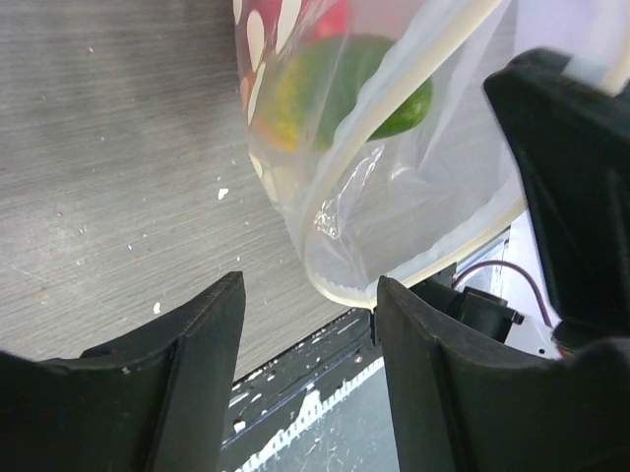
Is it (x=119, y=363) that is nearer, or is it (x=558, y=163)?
(x=119, y=363)

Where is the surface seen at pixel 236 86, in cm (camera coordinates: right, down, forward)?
(-6.2, -12.0, 30.2)

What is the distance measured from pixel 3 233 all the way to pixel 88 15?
0.461 ft

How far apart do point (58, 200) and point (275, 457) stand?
378mm

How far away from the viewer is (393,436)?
658 millimetres

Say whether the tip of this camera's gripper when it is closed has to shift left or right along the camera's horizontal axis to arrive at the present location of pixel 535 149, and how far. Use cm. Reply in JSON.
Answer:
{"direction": "right", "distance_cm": 6.3}

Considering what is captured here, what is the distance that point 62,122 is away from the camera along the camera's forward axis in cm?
23.4

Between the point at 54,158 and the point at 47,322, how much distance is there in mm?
110

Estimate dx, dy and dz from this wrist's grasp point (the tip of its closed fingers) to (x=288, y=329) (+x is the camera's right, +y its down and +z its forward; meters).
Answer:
(-0.027, 0.083, 0.268)

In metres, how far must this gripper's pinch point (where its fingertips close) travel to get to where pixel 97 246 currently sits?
0.190

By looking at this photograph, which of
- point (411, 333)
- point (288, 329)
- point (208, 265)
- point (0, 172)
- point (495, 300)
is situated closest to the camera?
point (411, 333)

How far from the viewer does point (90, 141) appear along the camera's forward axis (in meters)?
0.246

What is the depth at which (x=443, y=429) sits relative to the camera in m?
0.073

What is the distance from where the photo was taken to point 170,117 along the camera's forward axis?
10.85 inches

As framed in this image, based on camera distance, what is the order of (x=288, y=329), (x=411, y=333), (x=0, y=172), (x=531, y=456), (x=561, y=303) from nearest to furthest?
1. (x=531, y=456)
2. (x=411, y=333)
3. (x=561, y=303)
4. (x=0, y=172)
5. (x=288, y=329)

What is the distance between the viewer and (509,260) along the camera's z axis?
0.781 meters

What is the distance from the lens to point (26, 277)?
243 mm

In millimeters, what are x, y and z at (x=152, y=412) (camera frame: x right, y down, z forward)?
(-28, 30, 65)

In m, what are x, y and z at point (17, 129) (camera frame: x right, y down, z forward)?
(-0.173, -0.063, 0.220)

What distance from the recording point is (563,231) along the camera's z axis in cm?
11.6

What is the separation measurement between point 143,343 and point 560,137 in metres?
0.110

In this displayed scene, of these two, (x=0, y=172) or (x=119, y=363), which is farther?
(x=0, y=172)

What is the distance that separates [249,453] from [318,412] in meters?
0.103

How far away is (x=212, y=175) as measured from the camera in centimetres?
31.0

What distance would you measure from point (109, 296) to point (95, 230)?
52mm

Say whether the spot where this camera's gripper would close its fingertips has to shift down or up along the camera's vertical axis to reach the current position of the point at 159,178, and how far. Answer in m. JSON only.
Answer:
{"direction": "up", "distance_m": 0.061}

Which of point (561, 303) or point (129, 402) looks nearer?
point (129, 402)
